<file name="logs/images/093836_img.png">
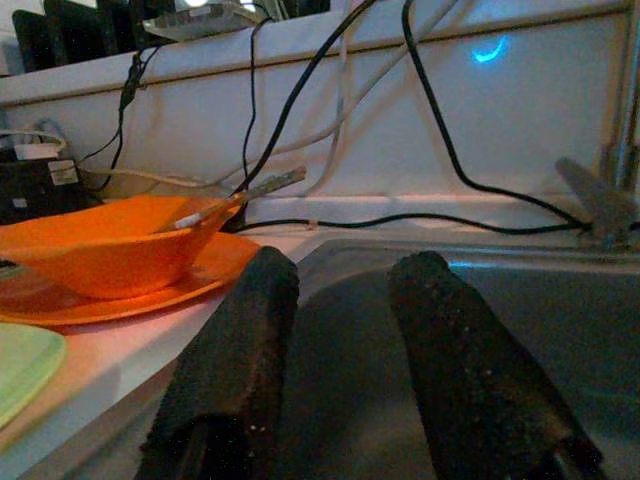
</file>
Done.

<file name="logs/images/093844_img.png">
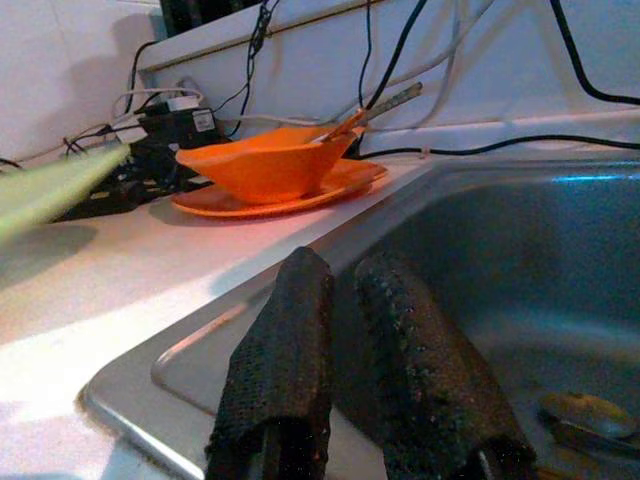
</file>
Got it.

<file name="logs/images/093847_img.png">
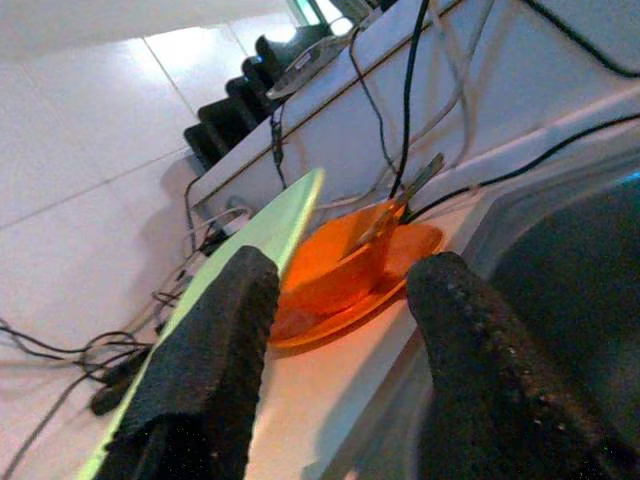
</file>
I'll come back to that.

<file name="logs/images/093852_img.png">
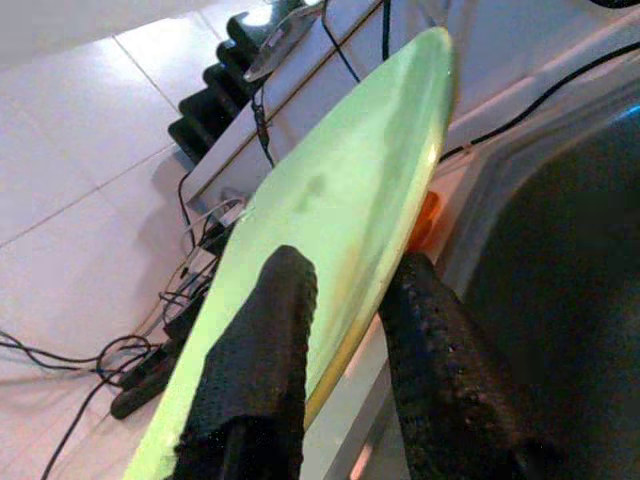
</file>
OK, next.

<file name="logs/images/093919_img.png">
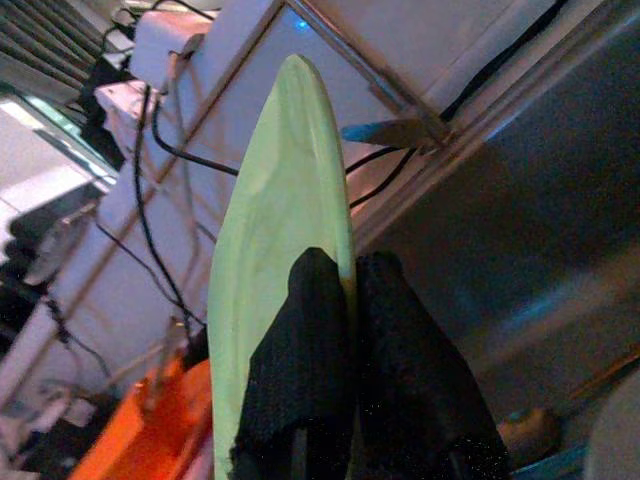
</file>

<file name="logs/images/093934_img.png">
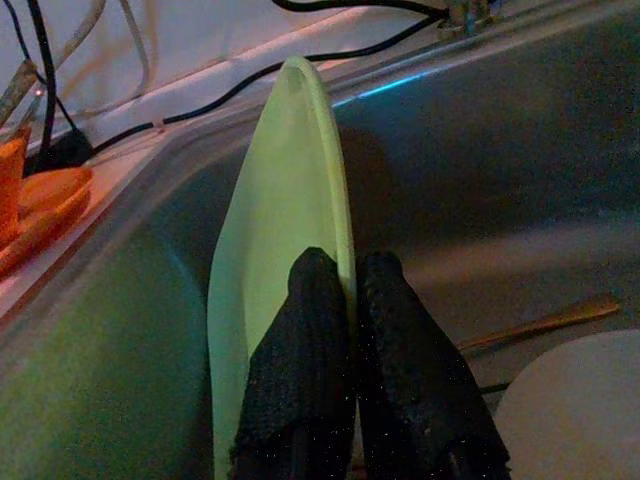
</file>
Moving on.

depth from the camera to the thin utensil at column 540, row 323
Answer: Around 30.6 cm.
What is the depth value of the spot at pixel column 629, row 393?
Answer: Around 21.3 cm.
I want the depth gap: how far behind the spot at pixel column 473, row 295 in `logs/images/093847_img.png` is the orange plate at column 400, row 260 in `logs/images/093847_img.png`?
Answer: Around 32.9 cm.
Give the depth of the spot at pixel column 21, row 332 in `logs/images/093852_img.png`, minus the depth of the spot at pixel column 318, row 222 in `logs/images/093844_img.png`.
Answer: 32.3 cm.
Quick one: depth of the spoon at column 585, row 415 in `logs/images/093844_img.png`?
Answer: Around 32.8 cm.
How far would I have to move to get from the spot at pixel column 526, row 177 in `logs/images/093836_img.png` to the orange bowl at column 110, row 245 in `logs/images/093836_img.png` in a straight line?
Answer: Around 38.1 cm.
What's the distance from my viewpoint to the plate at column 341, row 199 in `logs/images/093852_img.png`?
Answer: Around 20.1 cm.
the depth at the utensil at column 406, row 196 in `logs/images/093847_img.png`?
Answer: Around 35.1 cm.
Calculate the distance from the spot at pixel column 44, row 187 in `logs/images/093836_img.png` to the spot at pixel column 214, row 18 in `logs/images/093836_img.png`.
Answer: Around 35.6 cm.
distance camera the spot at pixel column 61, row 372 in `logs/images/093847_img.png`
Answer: Around 69.0 cm.
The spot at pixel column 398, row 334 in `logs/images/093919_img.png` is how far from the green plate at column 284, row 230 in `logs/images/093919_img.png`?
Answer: Around 10.8 cm.
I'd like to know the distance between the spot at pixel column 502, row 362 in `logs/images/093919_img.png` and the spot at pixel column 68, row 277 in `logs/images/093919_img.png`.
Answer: Around 58.1 cm.
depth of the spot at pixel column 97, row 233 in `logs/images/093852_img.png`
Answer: Around 79.3 cm.
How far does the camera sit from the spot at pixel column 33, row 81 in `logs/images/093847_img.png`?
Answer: Around 78.5 cm.
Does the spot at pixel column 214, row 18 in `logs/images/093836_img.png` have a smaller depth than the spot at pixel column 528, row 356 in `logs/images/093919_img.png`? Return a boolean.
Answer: False
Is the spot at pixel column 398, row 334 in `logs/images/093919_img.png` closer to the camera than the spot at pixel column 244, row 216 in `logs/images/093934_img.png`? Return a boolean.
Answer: True
